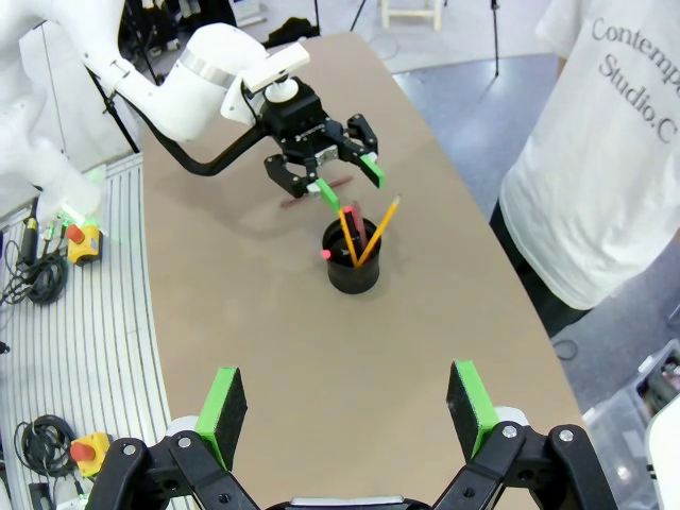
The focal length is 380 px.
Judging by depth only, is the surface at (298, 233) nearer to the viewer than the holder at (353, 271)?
nope
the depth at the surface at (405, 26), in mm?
Close to 2445 mm.
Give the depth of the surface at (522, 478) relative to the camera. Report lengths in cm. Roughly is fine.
9 cm from the camera.
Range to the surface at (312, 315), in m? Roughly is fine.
I'd say 0.59 m.
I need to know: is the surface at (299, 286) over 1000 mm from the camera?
nope
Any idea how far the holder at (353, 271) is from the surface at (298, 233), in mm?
My estimate is 166 mm.
